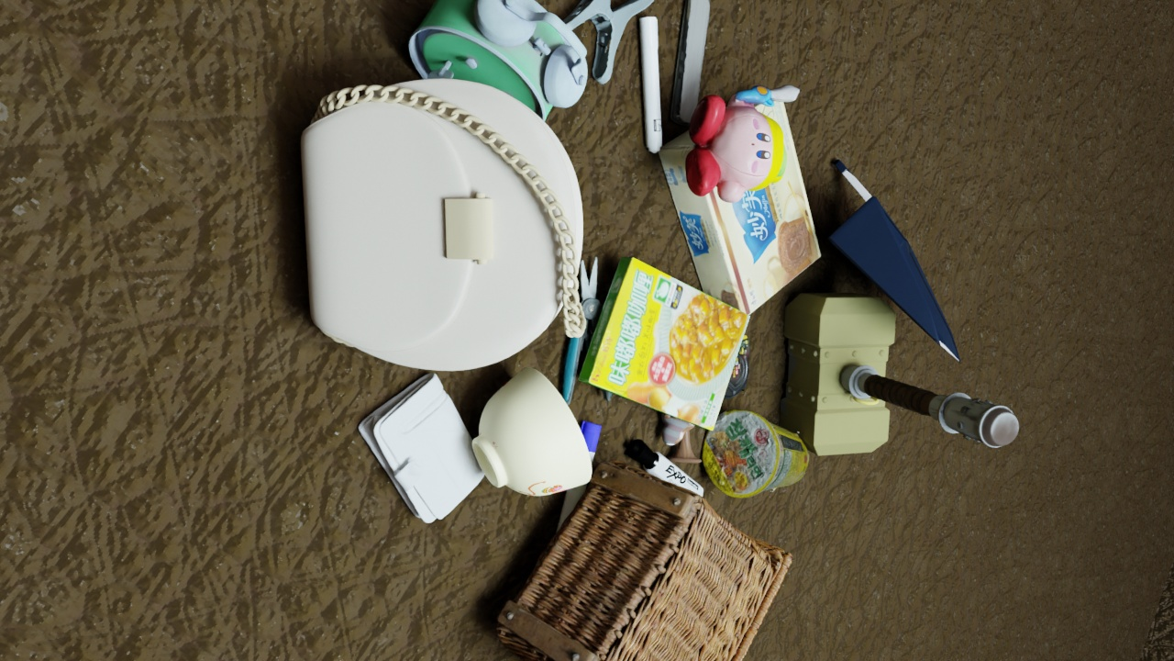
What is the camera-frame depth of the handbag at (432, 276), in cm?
64.4
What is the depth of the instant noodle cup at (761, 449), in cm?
98.8
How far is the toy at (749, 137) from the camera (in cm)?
84.6
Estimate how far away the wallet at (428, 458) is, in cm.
73.5
